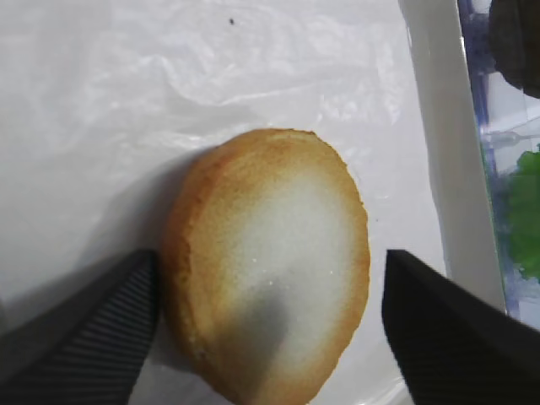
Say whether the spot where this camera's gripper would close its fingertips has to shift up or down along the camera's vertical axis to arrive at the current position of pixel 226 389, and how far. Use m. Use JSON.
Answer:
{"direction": "down", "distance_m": 0.035}

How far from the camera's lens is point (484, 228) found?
226mm

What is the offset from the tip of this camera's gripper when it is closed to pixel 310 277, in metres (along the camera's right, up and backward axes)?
(0.013, -0.005, -0.025)

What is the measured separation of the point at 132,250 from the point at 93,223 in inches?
0.60

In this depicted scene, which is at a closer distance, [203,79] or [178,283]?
[178,283]

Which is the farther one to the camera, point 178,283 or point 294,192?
point 294,192

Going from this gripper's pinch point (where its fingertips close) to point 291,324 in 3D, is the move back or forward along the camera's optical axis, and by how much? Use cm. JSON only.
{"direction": "forward", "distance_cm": 1.9}

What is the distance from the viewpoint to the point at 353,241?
15.9 cm

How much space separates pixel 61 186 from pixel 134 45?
5.2cm

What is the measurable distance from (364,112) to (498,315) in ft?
0.436

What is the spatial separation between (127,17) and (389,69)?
0.131 meters

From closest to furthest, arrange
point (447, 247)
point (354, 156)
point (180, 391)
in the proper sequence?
point (180, 391)
point (354, 156)
point (447, 247)

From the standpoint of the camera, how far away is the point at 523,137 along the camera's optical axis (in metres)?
0.258

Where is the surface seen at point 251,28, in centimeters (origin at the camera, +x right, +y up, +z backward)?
(-0.8, 6.2, -16.5)

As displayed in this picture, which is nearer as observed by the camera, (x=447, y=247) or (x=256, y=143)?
(x=256, y=143)

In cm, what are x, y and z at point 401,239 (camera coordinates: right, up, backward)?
(6.8, -2.9, -21.5)

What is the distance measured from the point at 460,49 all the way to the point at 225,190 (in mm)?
159

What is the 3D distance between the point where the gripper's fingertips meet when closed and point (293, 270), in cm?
2.1

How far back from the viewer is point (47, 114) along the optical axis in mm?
123

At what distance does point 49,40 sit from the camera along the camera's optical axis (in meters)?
0.124

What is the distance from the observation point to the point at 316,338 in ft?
0.482

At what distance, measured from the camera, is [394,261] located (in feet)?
0.359

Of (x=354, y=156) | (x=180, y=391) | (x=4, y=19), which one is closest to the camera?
(x=4, y=19)

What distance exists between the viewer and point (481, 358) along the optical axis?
0.070m

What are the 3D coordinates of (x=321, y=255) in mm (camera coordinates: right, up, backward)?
(18, -26, -150)

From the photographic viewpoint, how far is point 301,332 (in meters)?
0.142
